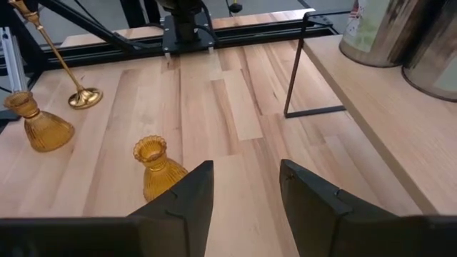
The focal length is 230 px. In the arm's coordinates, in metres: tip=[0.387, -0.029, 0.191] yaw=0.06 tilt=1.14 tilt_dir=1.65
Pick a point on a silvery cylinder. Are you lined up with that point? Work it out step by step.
Silvery cylinder: at (430, 68)
Spot straight below the gripper: below the image
Gap right in the image ~ 0.178 m
Gap up in the image ~ 0.127 m
Image right, in the arm's axes = (cos(yaw), sin(yaw)) = (cos(0.06), sin(0.06)) = (0.998, 0.060)
Image up, in the arm's axes = (-sin(yaw), cos(yaw)) = (-0.060, 0.998)
Move = gap right * image right + gap up * image up = 0.178 * (0.998, 0.060) + 0.127 * (-0.060, 0.998) = (0.170, 0.137) m
Target = tip + move = (0.387, -0.029) + (0.170, 0.137) = (0.557, 0.108) m
Length of the move = sqrt(0.170**2 + 0.137**2) = 0.218 m
Lined up (within 0.02 m)? 0.218 >= 0.02, so no
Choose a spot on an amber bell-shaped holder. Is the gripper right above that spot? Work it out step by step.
Amber bell-shaped holder: at (164, 172)
Spot straight below the gripper: below the image
Gap right in the image ~ -0.096 m
Gap up in the image ~ 0.099 m
Image right, in the arm's axes = (cos(yaw), sin(yaw)) = (cos(0.06), sin(0.06)) = (0.998, 0.060)
Image up, in the arm's axes = (-sin(yaw), cos(yaw)) = (-0.060, 0.998)
Move = gap right * image right + gap up * image up = -0.096 * (0.998, 0.060) + 0.099 * (-0.060, 0.998) = (-0.102, 0.093) m
Target = tip + move = (0.387, -0.029) + (-0.102, 0.093) = (0.285, 0.064) m
Length of the move = sqrt((-0.102)**2 + 0.093**2) = 0.138 m
Lined up (within 0.02 m)? 0.138 >= 0.02, so no
